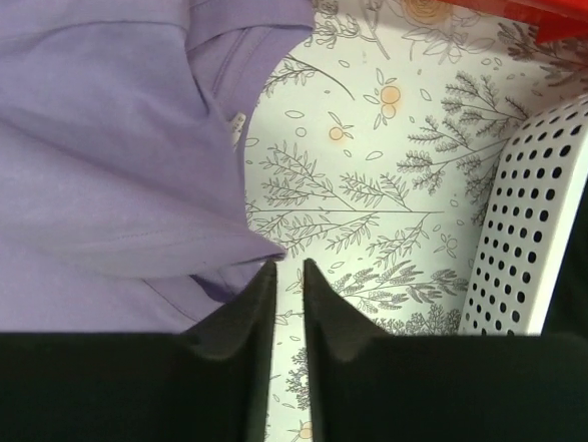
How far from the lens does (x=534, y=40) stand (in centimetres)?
25.1

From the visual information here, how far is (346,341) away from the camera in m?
0.075

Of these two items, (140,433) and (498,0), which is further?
(498,0)

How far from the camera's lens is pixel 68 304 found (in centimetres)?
23.4

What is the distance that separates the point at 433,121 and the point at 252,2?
13.3 centimetres

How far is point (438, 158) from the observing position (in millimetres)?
263

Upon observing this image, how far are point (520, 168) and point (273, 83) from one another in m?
0.156

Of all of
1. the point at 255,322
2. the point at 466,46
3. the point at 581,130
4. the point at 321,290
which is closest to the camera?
the point at 255,322

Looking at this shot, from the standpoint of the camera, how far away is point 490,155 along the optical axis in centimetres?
27.0

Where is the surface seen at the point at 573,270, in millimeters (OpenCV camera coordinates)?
(160, 28, 224)

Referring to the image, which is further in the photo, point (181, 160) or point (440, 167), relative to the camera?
point (440, 167)

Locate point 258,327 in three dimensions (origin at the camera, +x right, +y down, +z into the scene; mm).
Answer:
(-8, 23, 85)

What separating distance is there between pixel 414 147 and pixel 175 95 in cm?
15.1

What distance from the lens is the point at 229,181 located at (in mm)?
228

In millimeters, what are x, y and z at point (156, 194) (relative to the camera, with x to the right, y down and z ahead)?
(-72, -14, 207)

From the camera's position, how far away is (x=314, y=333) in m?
0.089

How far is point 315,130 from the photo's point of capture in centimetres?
24.3

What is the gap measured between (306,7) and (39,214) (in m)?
0.180

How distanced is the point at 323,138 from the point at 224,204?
73mm

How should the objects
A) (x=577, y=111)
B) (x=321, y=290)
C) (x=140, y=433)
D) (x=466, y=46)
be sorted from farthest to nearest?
1. (x=466, y=46)
2. (x=577, y=111)
3. (x=321, y=290)
4. (x=140, y=433)

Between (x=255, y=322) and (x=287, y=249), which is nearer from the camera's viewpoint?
(x=255, y=322)

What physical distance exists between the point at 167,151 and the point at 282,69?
8.3 centimetres

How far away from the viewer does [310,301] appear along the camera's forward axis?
104mm
